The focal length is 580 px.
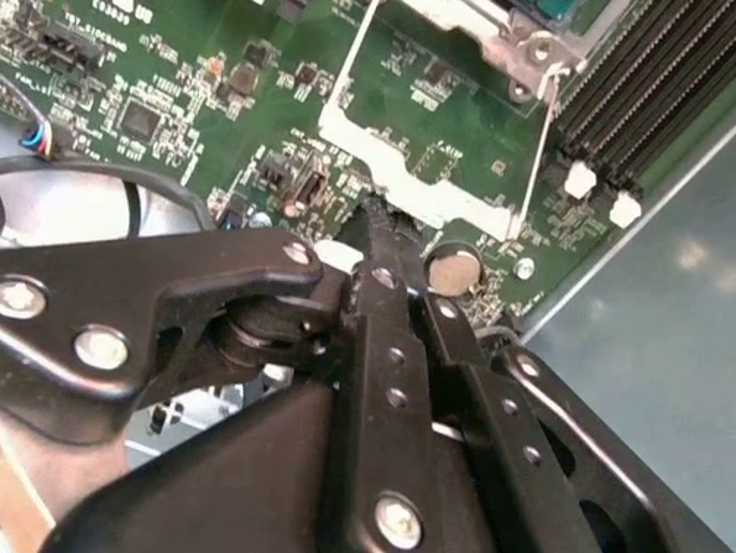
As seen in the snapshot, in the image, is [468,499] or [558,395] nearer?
[468,499]

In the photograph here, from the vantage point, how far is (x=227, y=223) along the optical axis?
0.21 m

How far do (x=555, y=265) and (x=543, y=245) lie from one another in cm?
1.1

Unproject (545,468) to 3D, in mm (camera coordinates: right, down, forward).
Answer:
(25, 27, 84)

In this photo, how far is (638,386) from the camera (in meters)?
0.18

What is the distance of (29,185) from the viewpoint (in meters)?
0.21

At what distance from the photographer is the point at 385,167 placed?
0.20 meters

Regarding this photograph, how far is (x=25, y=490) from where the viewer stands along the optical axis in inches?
2.28

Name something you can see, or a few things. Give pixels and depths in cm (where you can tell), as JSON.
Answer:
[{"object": "cpu cover", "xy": [426, 195], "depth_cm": 20.4}, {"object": "thin wire lever", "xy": [552, 110]}]

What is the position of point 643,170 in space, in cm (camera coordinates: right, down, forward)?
(9.3, -3.6, 20.0)

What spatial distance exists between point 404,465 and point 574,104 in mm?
154

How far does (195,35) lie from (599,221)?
6.02 inches

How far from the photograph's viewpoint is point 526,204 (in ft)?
0.68

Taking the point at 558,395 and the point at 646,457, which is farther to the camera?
the point at 646,457

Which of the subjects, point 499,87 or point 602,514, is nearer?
point 602,514

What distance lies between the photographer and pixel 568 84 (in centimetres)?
18.6

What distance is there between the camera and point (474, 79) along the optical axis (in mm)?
185
